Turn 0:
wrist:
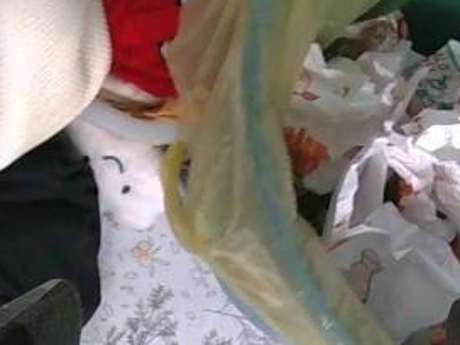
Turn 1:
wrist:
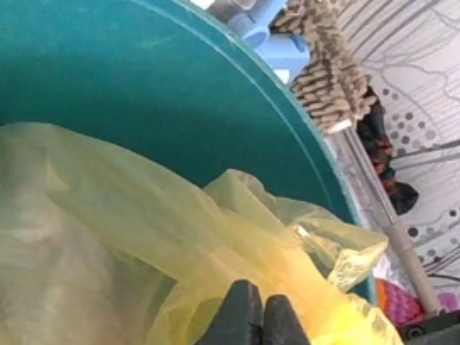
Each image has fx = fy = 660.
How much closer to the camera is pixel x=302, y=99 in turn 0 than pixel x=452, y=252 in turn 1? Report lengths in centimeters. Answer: 58.8 cm
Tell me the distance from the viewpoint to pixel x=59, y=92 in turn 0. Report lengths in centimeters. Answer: 33.3 cm
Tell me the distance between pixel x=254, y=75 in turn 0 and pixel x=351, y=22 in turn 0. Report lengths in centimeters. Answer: 16.1 cm
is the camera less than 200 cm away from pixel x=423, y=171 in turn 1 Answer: Yes
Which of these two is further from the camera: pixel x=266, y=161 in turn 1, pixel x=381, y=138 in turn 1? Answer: Pixel x=381, y=138 in turn 1
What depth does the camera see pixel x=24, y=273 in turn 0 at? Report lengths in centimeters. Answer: 38.8 cm
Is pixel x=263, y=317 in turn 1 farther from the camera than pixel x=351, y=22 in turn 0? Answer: No
